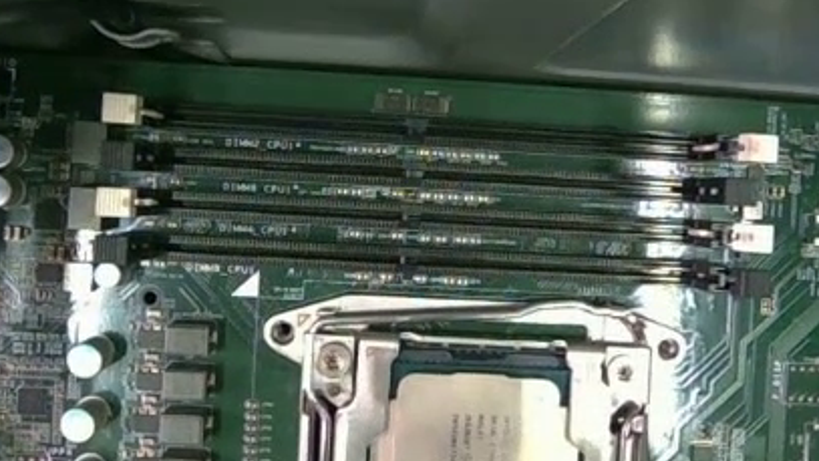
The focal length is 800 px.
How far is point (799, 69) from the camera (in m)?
0.171
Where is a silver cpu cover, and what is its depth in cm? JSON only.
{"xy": [534, 391], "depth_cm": 18.6}
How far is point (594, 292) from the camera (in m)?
0.194
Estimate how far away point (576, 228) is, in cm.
19.3
